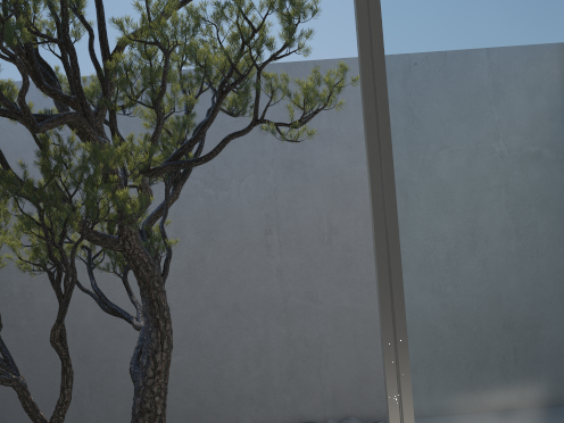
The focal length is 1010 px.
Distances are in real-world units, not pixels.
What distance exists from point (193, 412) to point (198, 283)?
0.96m

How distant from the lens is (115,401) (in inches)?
291

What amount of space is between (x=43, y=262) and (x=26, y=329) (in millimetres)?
3416

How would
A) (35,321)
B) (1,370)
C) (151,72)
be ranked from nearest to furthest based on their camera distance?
1. (151,72)
2. (1,370)
3. (35,321)

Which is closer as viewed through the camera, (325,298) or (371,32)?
(371,32)

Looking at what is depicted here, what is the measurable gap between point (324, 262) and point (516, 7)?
5876 millimetres

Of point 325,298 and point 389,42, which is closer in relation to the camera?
point 389,42

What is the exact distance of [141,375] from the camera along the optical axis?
4504 mm

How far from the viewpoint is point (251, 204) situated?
7598 mm

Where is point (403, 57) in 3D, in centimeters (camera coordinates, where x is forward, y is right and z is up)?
(175, 21, 26)

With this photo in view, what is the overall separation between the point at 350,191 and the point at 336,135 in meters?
0.44

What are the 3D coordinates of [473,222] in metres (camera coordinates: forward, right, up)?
(1.73, 0.33, -0.02)

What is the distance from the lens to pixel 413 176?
1.73 meters

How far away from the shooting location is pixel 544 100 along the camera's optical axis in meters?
1.76

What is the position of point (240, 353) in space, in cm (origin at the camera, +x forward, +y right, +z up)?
(750, -31, -106)

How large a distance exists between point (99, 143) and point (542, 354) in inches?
105

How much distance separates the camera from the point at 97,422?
24.2 ft

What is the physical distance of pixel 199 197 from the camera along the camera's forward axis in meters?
7.58

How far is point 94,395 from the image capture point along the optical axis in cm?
740

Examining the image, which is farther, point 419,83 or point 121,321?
point 121,321

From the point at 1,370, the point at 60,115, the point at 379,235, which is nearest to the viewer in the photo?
the point at 379,235

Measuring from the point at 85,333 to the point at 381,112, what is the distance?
6.03m

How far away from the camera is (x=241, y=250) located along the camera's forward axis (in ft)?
24.8
